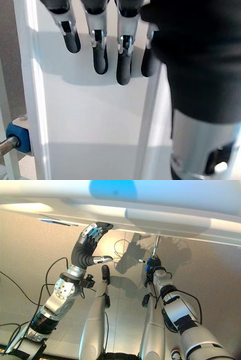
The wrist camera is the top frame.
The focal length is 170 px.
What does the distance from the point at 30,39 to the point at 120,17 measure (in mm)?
97

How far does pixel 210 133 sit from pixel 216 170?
0.021 m

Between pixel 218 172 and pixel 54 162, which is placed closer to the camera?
pixel 218 172

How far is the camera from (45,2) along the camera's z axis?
3.95 inches

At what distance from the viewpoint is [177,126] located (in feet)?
0.229

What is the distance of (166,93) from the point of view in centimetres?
14.6

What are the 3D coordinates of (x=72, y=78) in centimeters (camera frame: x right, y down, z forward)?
(-4.8, -1.1, 17.3)

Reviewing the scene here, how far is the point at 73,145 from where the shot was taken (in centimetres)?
19.4

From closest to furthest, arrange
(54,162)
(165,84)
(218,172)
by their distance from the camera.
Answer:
(218,172)
(165,84)
(54,162)

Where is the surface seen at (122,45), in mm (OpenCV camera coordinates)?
(1, -35, 139)

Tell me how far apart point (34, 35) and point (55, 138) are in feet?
0.371

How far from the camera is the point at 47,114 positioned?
19.4 cm

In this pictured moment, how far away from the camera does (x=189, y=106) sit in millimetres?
61

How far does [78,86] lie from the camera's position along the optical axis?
17.3 cm

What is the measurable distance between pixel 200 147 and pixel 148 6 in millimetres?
54

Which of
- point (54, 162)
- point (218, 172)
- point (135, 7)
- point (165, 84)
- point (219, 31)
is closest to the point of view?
point (219, 31)

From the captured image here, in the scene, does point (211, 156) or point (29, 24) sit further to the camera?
point (29, 24)

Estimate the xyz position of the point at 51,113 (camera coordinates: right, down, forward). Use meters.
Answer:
(-0.079, 0.027, 0.192)

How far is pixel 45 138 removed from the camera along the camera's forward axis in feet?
0.665

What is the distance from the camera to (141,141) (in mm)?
162

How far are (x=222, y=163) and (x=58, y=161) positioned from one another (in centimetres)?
19.5

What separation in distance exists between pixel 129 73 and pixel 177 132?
8.9 cm
